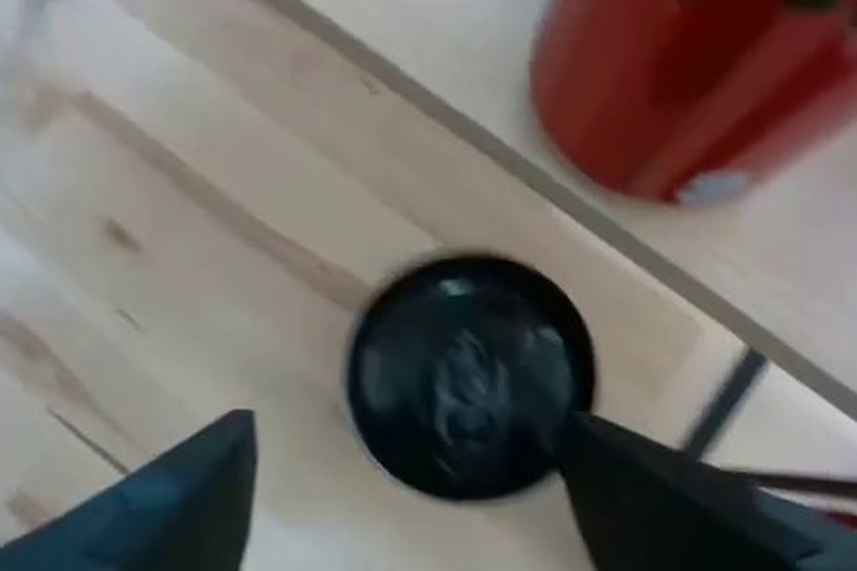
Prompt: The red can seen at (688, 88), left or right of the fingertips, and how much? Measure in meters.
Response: Right by 0.043 meters

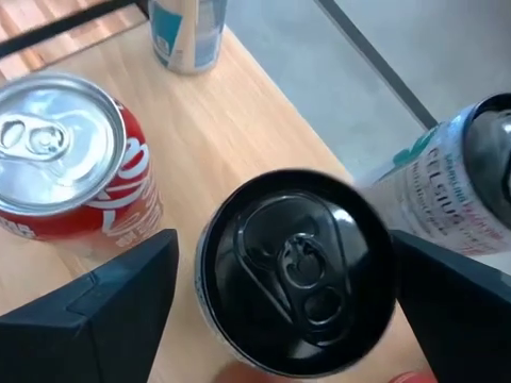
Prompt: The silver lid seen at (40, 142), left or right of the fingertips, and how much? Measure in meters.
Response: Left by 0.087 meters

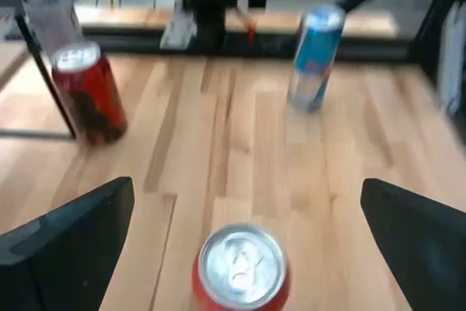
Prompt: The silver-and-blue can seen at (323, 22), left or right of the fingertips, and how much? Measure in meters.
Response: Right by 0.113 meters

